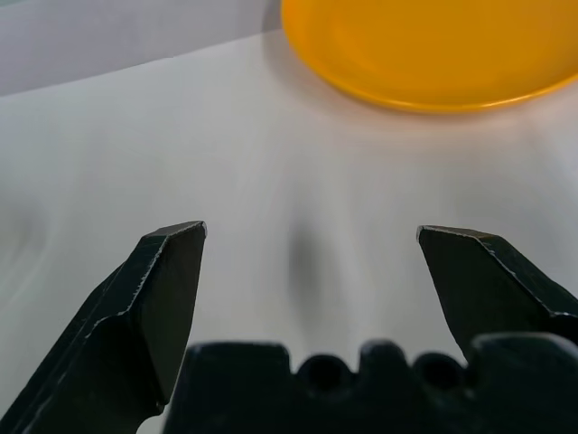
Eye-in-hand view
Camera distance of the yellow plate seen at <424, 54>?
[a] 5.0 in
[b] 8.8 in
[b]
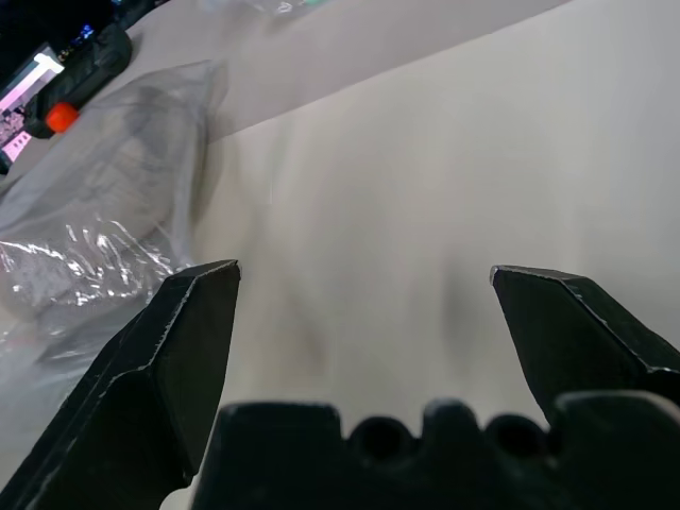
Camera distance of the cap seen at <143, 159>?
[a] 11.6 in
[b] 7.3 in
[a]
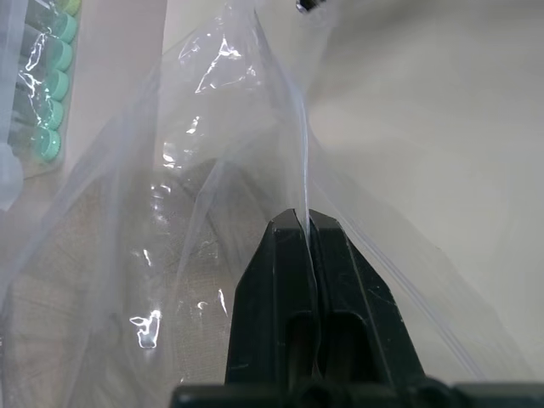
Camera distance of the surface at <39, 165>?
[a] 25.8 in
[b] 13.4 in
[b]
